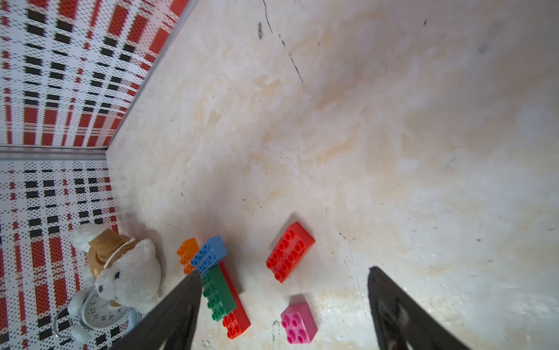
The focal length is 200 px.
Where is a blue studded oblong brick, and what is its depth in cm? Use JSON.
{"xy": [209, 253], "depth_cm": 28.6}
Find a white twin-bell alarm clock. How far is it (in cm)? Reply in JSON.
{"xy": [93, 312], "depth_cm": 49.4}
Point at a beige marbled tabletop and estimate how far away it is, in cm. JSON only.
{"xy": [393, 151], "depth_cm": 18.3}
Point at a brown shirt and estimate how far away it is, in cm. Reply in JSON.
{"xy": [107, 247], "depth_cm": 45.9}
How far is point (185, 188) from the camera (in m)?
0.395
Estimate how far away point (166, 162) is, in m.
0.438
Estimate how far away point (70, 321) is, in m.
0.492
